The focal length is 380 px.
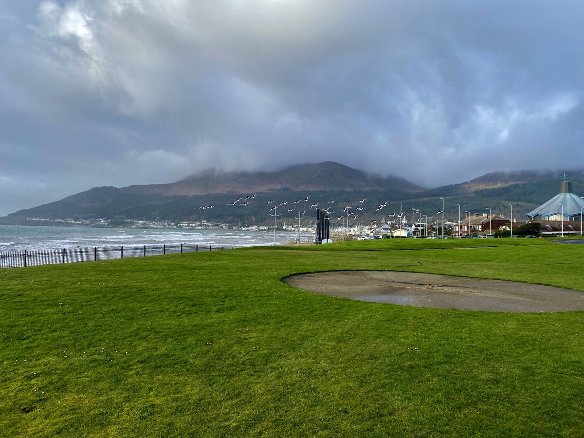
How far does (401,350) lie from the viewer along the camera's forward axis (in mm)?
7660

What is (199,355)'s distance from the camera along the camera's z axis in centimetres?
735

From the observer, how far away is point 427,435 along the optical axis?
482 centimetres

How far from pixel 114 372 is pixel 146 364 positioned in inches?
21.5

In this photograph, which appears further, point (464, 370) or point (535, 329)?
point (535, 329)

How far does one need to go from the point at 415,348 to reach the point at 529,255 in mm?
31159

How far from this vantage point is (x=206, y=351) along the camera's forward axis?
7527 millimetres

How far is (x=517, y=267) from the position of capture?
2583cm

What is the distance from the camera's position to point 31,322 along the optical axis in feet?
30.7

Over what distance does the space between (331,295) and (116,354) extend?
322 inches

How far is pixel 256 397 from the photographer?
5664mm

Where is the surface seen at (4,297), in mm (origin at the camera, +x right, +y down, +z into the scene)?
(-9107, 2471, 11898)

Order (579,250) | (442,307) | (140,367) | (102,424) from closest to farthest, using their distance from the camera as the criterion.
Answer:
1. (102,424)
2. (140,367)
3. (442,307)
4. (579,250)

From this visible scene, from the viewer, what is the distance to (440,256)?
36.0 meters

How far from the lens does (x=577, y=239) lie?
211 ft

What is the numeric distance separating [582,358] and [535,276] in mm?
15087

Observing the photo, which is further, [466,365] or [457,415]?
[466,365]

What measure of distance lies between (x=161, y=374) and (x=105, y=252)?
163ft

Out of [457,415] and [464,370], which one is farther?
[464,370]

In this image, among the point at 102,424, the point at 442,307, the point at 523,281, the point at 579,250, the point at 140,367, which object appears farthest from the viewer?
the point at 579,250

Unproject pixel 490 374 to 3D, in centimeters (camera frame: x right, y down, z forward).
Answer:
(345, 272, 655)

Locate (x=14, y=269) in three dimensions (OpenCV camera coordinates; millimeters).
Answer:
(-14048, 2553, 19062)

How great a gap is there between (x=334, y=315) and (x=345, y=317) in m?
0.38
